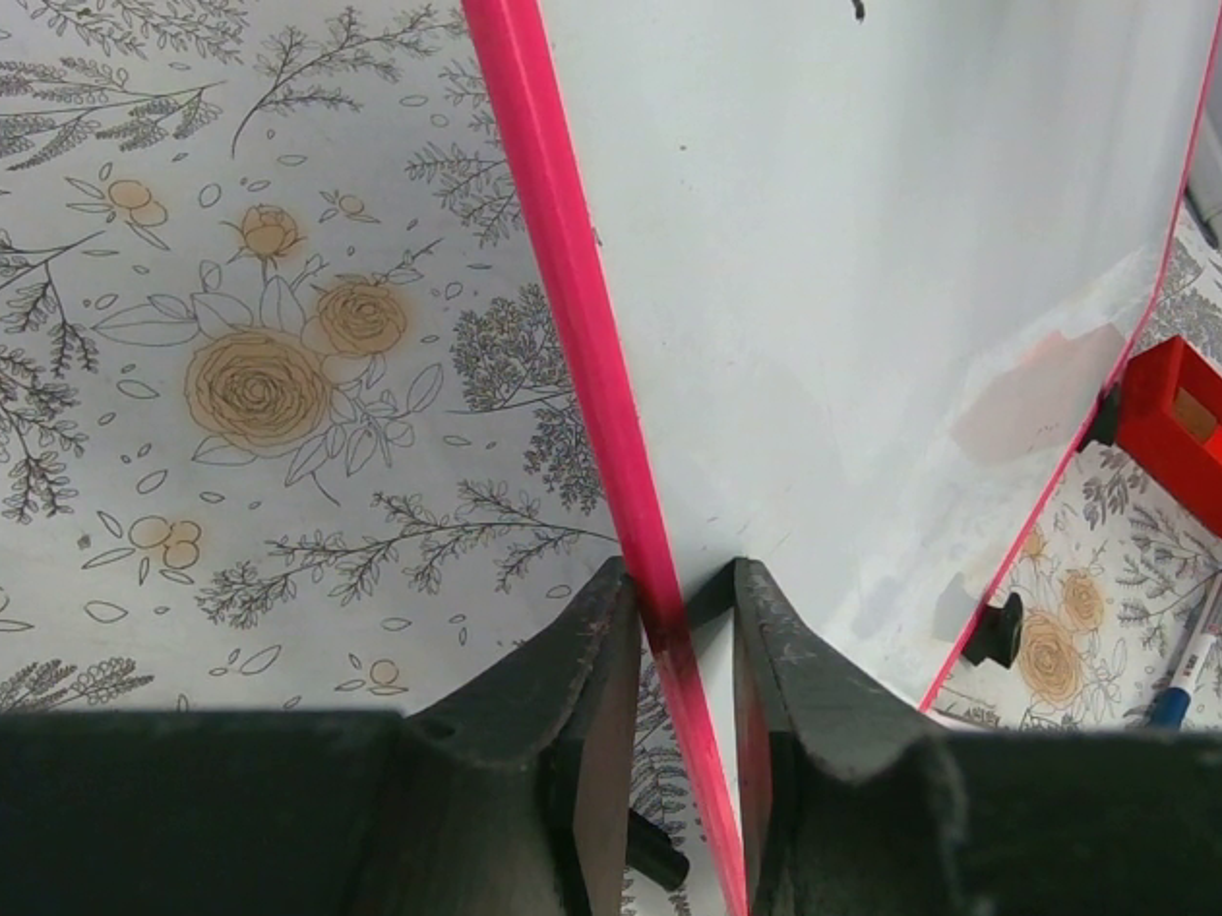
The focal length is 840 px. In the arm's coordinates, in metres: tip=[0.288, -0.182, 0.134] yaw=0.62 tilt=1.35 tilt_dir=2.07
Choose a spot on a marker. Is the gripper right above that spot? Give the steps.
Marker: at (1172, 702)
Where the gripper would land: (683, 578)
Gap right in the image ≈ 0.311 m
Gap up in the image ≈ 0.021 m (measured in the arm's xy plane; from this camera angle, the point appears below the landing spot)
Image right, in the arm's axes = (cos(yaw), sin(yaw)) = (cos(0.62), sin(0.62)) = (0.814, 0.581)
Image up, in the arm's axes = (-sin(yaw), cos(yaw)) = (-0.581, 0.814)
Move = gap right * image right + gap up * image up = 0.311 * (0.814, 0.581) + 0.021 * (-0.581, 0.814) = (0.241, 0.198) m
Goal = tip + move = (0.288, -0.182) + (0.241, 0.198) = (0.529, 0.016) m
Distance to move = sqrt(0.241^2 + 0.198^2) = 0.312 m
Lined up (within 0.02 m)? 0.312 >= 0.02, so no
